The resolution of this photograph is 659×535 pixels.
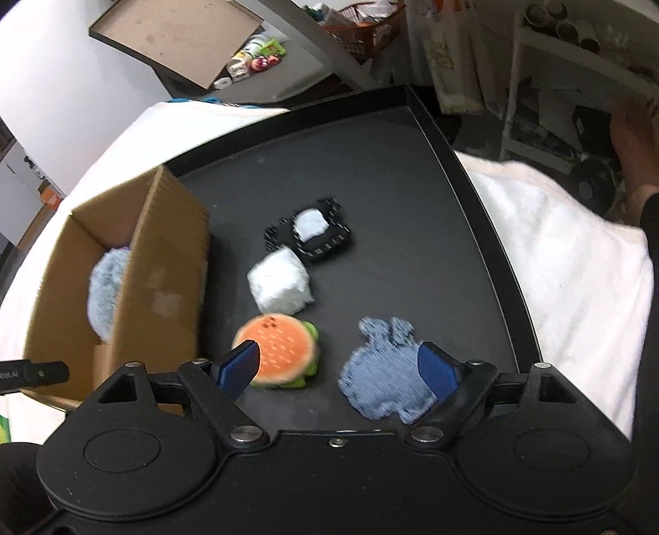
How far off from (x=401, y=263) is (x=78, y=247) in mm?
318

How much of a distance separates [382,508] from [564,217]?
0.256 meters

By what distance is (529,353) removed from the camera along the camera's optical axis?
0.501 ft

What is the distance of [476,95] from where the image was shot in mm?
463

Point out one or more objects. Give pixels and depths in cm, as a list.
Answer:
- black tray (371, 173): 27.3 cm
- white soft cube (280, 284): 20.6 cm
- burger toy (284, 350): 18.2 cm
- flat blue knit toy (383, 371): 17.5 cm

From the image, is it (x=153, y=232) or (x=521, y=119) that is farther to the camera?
(x=521, y=119)

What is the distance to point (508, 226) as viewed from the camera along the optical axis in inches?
8.15

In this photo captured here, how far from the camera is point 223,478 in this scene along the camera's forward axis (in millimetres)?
43

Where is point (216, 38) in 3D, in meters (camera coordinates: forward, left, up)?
(0.584, 0.318, 0.617)

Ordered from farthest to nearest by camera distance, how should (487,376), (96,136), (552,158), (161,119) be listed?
1. (96,136)
2. (161,119)
3. (552,158)
4. (487,376)

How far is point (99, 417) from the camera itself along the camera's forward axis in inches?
1.96

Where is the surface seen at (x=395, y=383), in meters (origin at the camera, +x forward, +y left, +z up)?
(0.171, -0.034, -0.066)

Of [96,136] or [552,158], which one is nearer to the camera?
[552,158]

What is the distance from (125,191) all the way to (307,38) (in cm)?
36.1

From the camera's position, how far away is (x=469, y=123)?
0.590 meters

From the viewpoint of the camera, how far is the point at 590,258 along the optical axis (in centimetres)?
18.2

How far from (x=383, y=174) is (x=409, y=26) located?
52.9 cm

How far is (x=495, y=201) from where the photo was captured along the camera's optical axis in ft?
0.725
